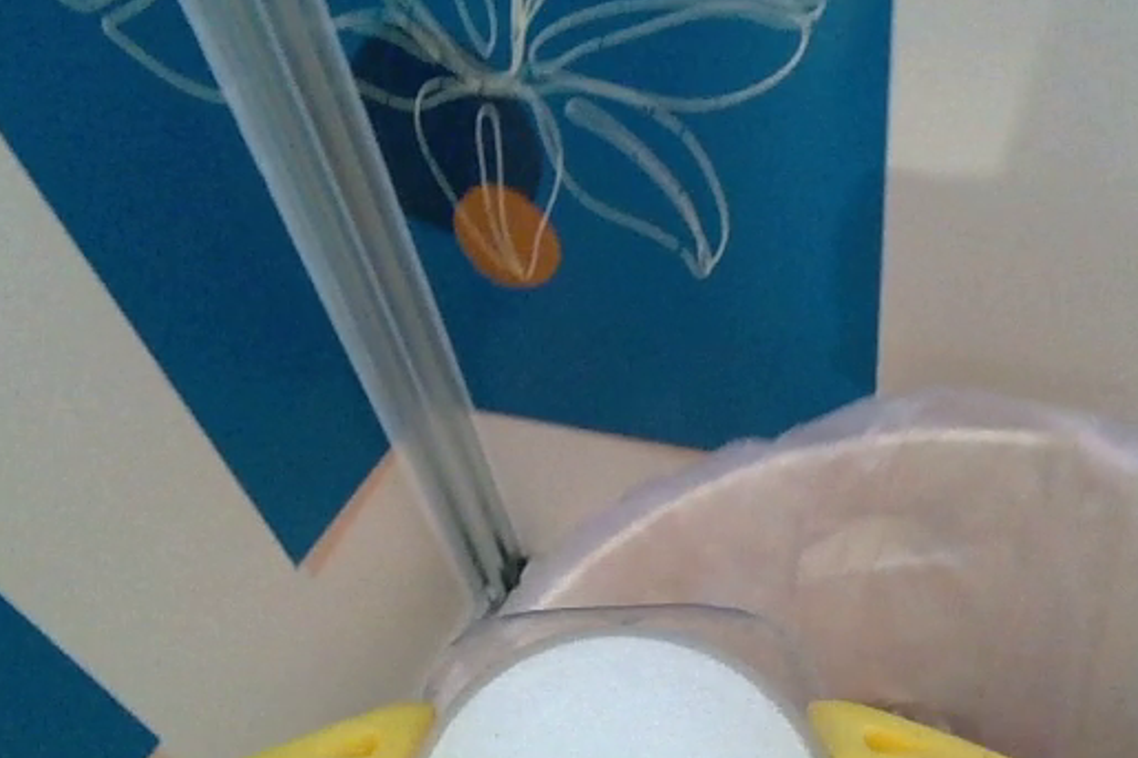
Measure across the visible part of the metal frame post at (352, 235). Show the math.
Real size: about 5.7 cm
Endpoints: (301, 260), (401, 212)
Size in pixels = sqrt((401 - 301)^2 + (260 - 212)^2) = 111 px
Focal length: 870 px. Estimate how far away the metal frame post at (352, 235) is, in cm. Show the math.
Distance from the camera = focal length * real size / size in pixels = 870 * 5.7 / 111 = 44.7 cm
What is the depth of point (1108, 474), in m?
0.23
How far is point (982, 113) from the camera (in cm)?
31.2
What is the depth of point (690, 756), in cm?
6.9
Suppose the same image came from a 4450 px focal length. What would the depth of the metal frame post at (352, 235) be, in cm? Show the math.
Distance from the camera = focal length * real size / size in pixels = 4450 * 5.7 / 111 = 228.5 cm
